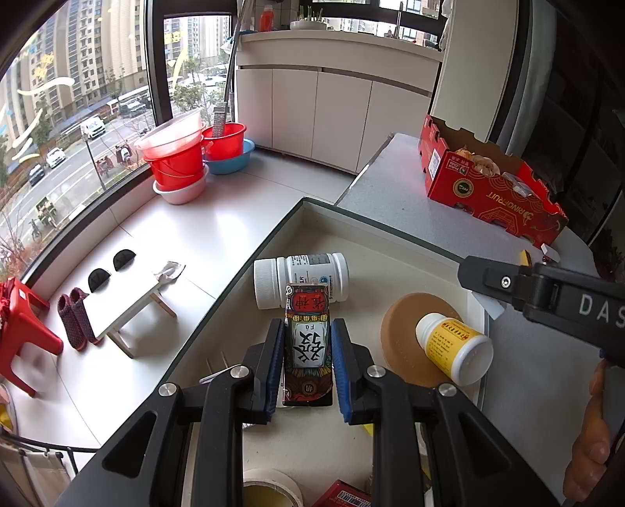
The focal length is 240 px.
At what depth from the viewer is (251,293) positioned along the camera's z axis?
7.37 inches

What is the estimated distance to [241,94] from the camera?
46.62 inches

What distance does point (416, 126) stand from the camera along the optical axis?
88.9 cm

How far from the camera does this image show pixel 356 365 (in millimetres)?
81

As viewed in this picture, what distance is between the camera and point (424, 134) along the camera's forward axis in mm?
403

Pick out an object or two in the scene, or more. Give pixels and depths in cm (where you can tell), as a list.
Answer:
- window (78, 117)
- white tray (375, 234): 22.8 cm
- patterned card box (309, 347): 11.2 cm

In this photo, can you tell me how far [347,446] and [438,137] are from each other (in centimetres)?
43.5

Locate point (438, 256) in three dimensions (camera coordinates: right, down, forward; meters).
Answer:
(0.129, -0.009, 0.209)

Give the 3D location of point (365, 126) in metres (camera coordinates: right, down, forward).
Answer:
(0.294, -0.696, 1.024)

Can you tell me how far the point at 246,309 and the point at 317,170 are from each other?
1.330 meters

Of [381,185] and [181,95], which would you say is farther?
[181,95]

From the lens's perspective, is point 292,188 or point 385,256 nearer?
point 385,256

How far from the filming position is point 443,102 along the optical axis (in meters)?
0.661

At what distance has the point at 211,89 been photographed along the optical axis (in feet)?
3.705

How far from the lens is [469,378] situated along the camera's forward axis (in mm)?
109

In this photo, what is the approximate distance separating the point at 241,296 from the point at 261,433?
4.05 inches

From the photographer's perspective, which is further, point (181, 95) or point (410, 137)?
point (181, 95)

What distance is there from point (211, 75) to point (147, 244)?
1.107 meters
